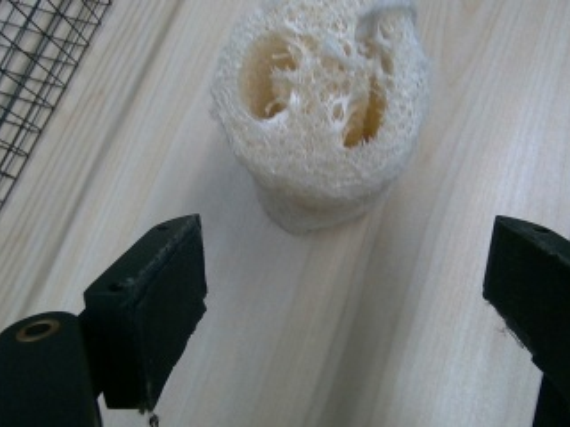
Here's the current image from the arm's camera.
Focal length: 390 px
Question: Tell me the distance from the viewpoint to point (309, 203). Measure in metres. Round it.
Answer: 0.11 metres from the camera.

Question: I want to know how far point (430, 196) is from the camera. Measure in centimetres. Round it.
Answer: It's about 17 centimetres away.

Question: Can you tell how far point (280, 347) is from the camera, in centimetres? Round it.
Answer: It's roughly 17 centimetres from the lens.

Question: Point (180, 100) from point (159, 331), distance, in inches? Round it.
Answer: Around 6 inches, point to point.

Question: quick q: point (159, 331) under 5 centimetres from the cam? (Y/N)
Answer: N

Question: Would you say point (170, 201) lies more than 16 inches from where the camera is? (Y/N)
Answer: N

